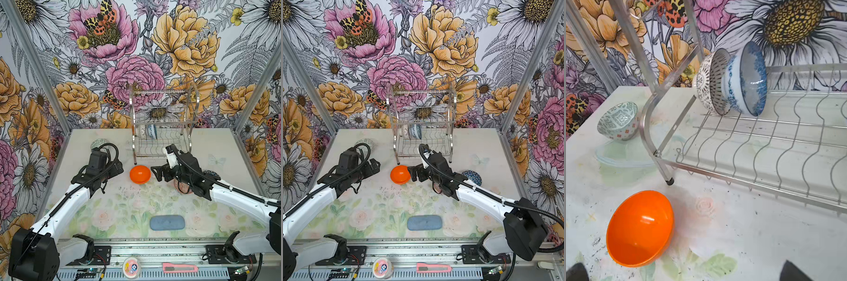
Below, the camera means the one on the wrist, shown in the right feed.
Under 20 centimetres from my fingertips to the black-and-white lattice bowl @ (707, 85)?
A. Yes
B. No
B

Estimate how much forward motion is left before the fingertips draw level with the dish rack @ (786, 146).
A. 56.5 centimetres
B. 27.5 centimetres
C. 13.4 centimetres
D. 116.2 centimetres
B

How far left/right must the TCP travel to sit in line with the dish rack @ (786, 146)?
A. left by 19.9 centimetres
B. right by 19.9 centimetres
B

